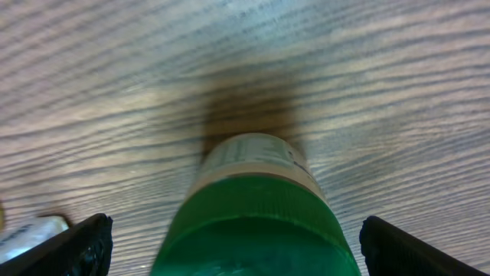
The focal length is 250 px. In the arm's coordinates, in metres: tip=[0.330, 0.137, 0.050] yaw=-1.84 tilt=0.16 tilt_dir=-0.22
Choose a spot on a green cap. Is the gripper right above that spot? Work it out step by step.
Green cap: at (256, 223)
Where the gripper would land: (243, 168)
Offset right in the picture: about 0.004 m
Offset up in the picture: about 0.019 m (as if seen from straight overhead; perspective puts the point's pixel below the landing spot)
Picture right, in the arm's axes = (cos(yaw), sin(yaw)) = (cos(-1.84), sin(-1.84)) = (-0.266, -0.964)
Picture up, in the arm's axes = (-sin(yaw), cos(yaw)) = (0.964, -0.266)
Move = offset right * picture right + offset up * picture up = 0.004 * (-0.266, -0.964) + 0.019 * (0.964, -0.266) = (0.017, -0.009) m
Target = tip + move = (0.330, 0.137) + (0.017, -0.009) = (0.347, 0.128) m
Length of the move = sqrt(0.017^2 + (-0.009)^2) = 0.019 m
Lined up (within 0.02 m)? 0.019 < 0.02, so yes
